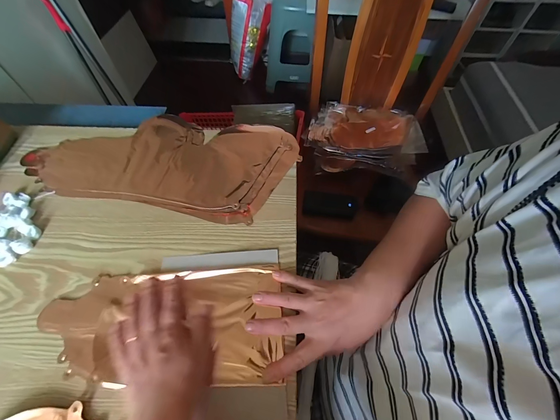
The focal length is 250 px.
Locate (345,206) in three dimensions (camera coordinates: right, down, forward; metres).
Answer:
(0.202, -0.012, 0.782)

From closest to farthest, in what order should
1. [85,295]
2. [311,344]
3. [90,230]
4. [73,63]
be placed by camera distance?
[311,344]
[85,295]
[90,230]
[73,63]

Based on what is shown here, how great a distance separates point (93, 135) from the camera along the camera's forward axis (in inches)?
19.46

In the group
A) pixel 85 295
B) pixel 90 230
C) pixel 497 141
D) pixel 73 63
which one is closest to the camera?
pixel 85 295

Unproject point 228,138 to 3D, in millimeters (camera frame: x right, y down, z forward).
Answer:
(-100, -139, 492)

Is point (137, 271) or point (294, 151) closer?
point (137, 271)

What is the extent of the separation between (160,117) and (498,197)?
559 millimetres

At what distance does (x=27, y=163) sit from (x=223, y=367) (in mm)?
498

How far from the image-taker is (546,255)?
0.585 feet

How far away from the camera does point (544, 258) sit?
17.8 cm

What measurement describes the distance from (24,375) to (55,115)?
52.2 cm

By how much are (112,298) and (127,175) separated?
0.217m

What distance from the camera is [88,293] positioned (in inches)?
13.29

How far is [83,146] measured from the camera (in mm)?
479

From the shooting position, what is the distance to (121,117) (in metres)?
0.550

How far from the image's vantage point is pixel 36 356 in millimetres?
303

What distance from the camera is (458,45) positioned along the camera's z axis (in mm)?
756

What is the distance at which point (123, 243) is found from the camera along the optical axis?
37.7 cm

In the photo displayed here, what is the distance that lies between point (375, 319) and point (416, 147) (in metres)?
0.648

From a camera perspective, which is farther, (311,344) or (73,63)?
(73,63)

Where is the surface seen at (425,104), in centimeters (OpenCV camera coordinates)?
(50.8, -36.9, 88.9)

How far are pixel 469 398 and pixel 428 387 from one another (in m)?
0.041

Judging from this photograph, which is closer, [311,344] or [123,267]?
[311,344]
